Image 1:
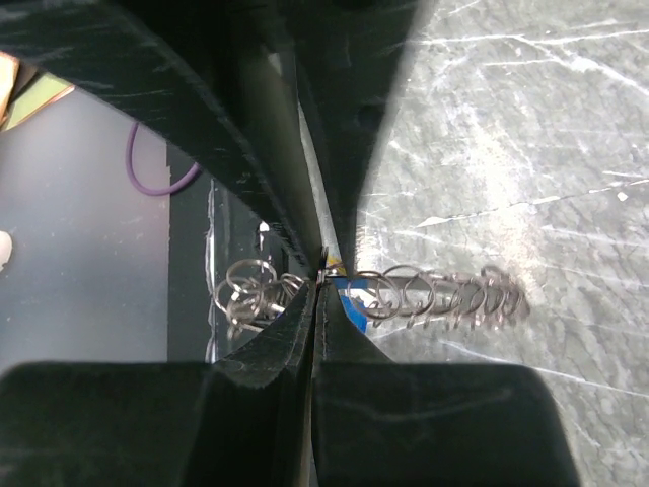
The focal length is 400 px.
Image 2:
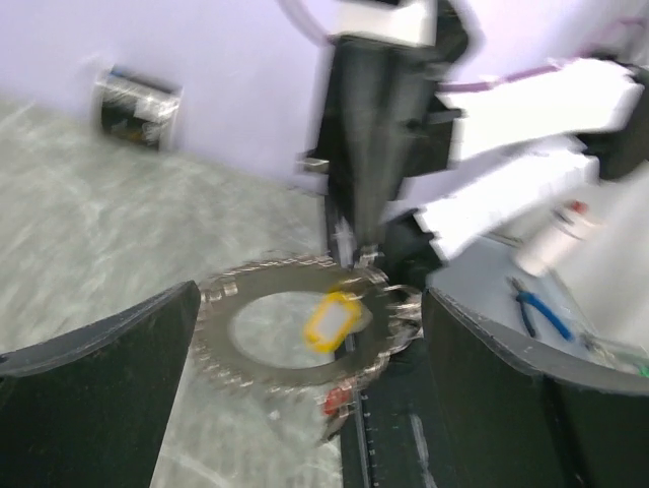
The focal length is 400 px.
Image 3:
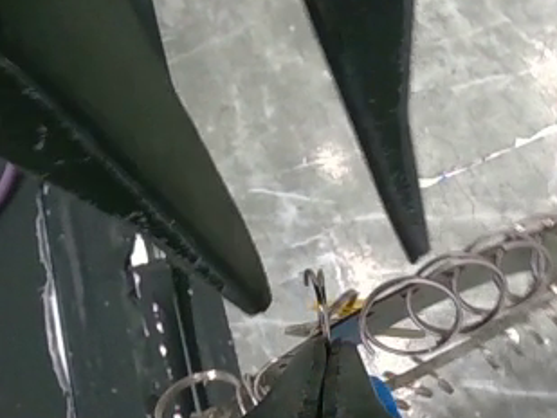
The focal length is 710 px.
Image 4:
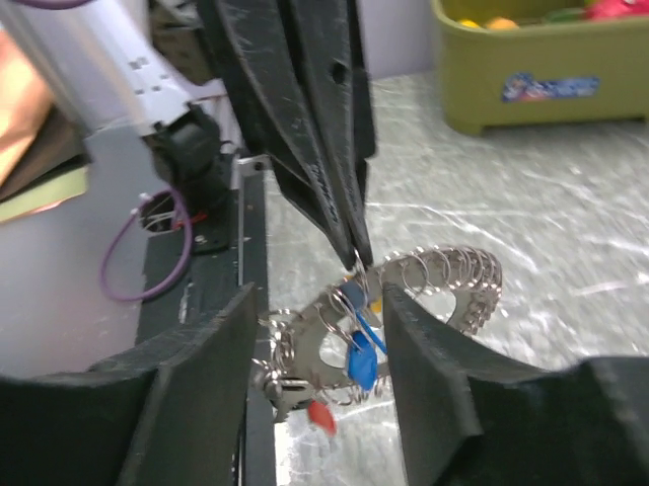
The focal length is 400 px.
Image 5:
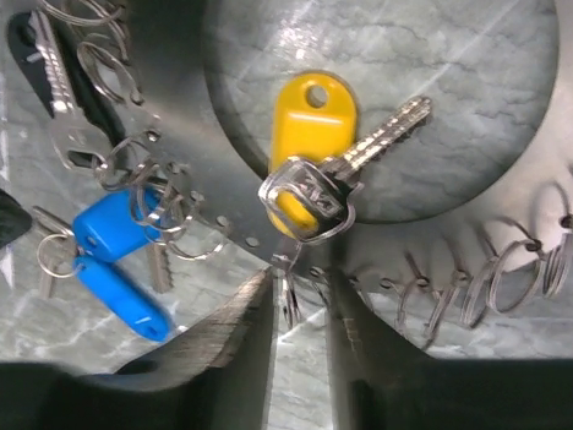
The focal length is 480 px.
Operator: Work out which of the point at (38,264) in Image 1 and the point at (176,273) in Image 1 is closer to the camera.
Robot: the point at (176,273) in Image 1
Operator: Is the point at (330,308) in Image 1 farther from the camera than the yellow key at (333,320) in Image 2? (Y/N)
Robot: N
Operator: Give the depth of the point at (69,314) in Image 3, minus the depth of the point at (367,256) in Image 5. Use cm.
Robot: 26.1 cm
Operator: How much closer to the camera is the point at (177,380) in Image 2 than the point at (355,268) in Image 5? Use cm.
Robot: 2.6 cm
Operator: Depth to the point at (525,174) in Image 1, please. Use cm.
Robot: 32.5 cm
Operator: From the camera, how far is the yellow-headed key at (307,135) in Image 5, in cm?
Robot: 13.1 cm
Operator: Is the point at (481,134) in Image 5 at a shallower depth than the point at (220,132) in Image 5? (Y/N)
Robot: Y
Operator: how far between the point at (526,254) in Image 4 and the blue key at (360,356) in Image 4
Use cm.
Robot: 36.0 cm
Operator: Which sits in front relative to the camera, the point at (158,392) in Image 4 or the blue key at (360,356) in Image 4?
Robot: the point at (158,392) in Image 4
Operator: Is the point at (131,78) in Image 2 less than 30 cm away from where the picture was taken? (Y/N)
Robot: N
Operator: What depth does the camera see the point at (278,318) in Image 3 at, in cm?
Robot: 35.9 cm
